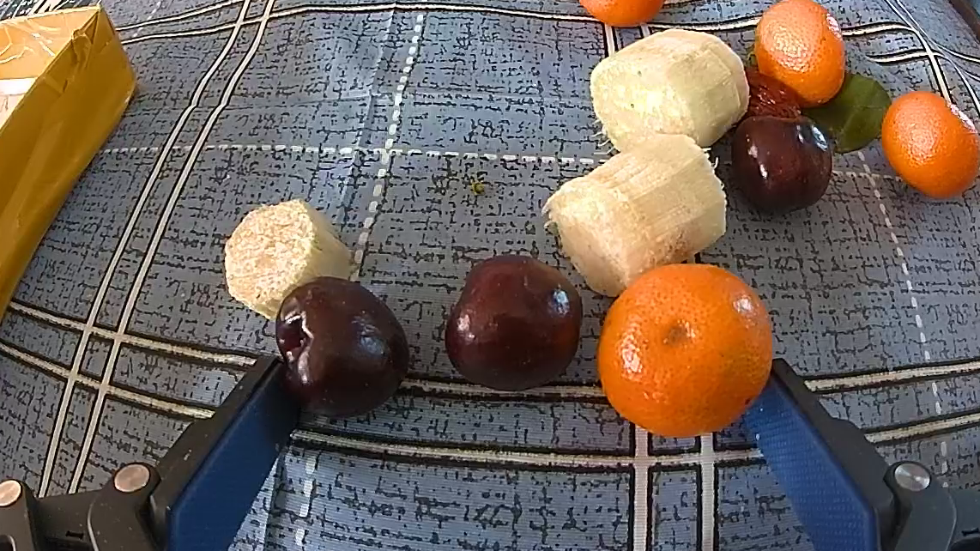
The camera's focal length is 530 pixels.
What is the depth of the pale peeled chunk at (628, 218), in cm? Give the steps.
Real size ≈ 3.8 cm
Edge pixels: (565, 254), (713, 172)
Apparent size = √((713 − 565)² + (254 − 172)²) = 169 px
Depth = focal length × real size / apparent size = 530 × 3.8 / 169 = 11.9 cm
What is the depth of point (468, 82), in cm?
17.0
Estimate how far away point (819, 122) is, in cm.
15.7
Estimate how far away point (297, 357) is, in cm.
9.5
